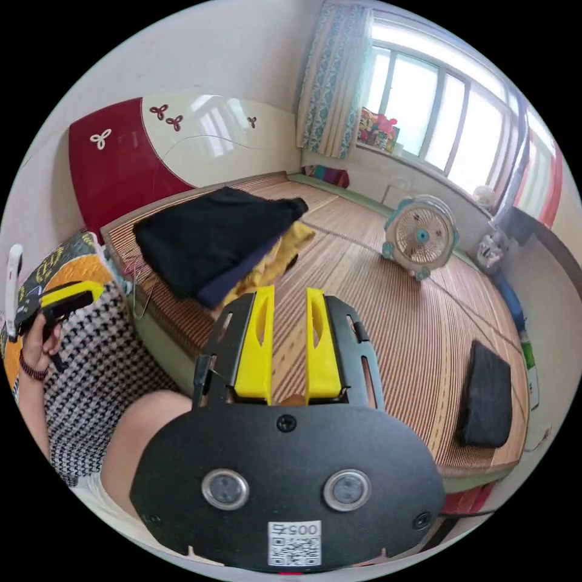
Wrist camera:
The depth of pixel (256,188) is 42.9 in.
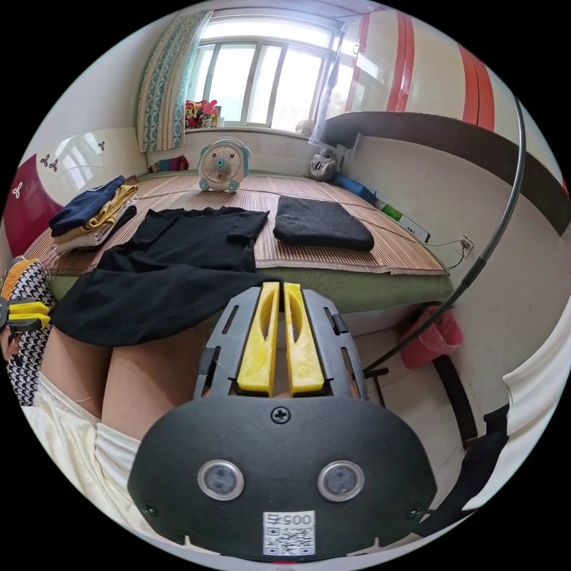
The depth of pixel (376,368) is 31.8 in.
